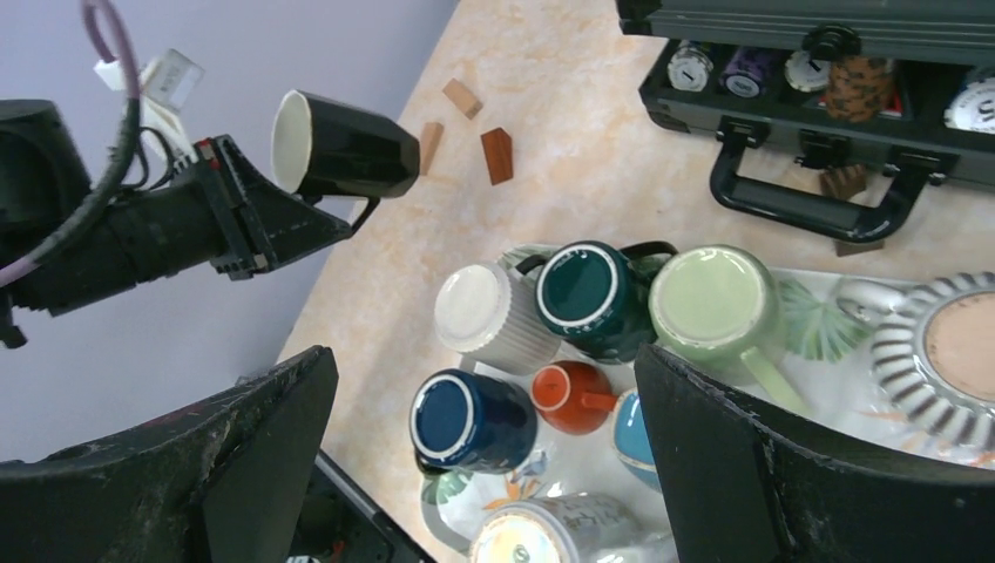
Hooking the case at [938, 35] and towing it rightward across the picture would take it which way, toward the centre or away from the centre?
away from the centre
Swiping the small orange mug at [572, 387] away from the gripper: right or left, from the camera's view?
right
